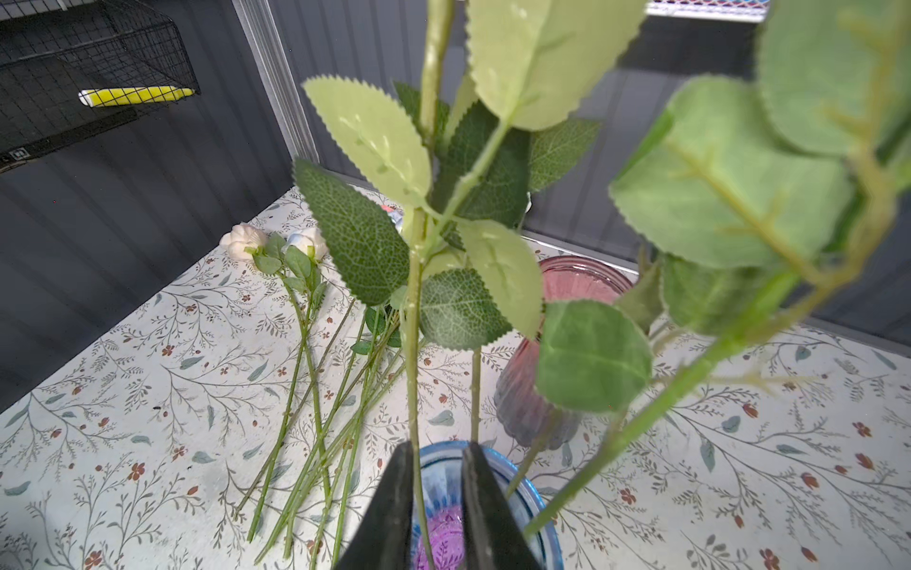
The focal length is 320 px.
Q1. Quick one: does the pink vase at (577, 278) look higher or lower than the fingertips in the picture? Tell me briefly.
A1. In the picture, the pink vase at (577, 278) appears higher than the fingertips.

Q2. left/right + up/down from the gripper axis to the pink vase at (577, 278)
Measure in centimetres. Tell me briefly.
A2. Shift 12.6 centimeters right and 3.9 centimeters down.

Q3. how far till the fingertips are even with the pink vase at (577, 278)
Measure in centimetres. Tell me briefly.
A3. Something like 18.9 centimeters.

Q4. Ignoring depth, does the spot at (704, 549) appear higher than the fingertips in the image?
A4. No.

